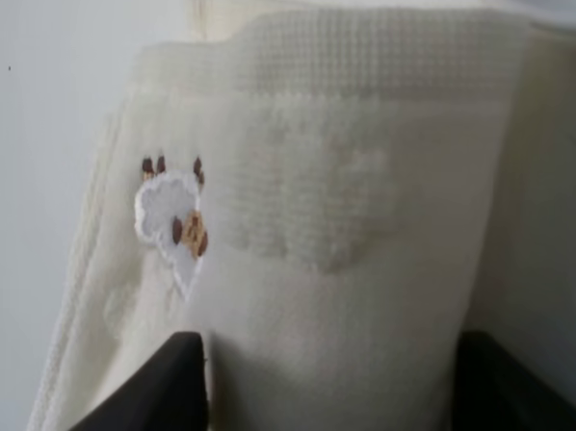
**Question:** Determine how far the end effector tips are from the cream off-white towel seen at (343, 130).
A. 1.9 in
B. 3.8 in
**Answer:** A

